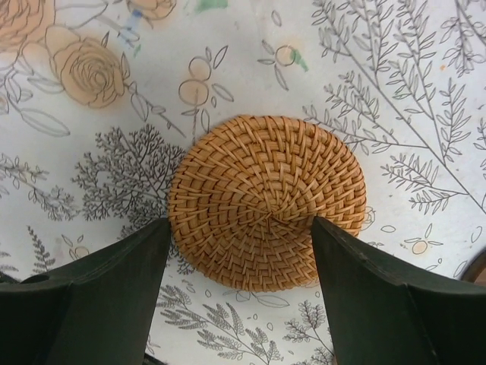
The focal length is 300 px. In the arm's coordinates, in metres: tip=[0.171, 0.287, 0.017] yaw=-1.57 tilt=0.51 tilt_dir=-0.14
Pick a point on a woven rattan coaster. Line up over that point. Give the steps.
Woven rattan coaster: at (266, 201)
Where the gripper would land: (240, 224)
Offset right in the picture ≈ 0.013 m
Offset up in the picture ≈ 0.011 m
Picture right, in the arm's axes = (cos(yaw), sin(yaw)) = (cos(-1.57), sin(-1.57)) = (0.001, -1.000)
Picture up, in the arm's axes = (-sin(yaw), cos(yaw)) = (1.000, 0.001)
Move = offset right × picture right + offset up × picture up = 0.013 × (0.001, -1.000) + 0.011 × (1.000, 0.001) = (0.011, -0.013) m
Target = tip + move = (0.171, 0.287) + (0.011, -0.013) = (0.182, 0.274) m
Distance to move = √(0.011² + (-0.013)²) = 0.017 m
Lined up to begin with (within 0.02 m)? 0.017 < 0.02, so yes
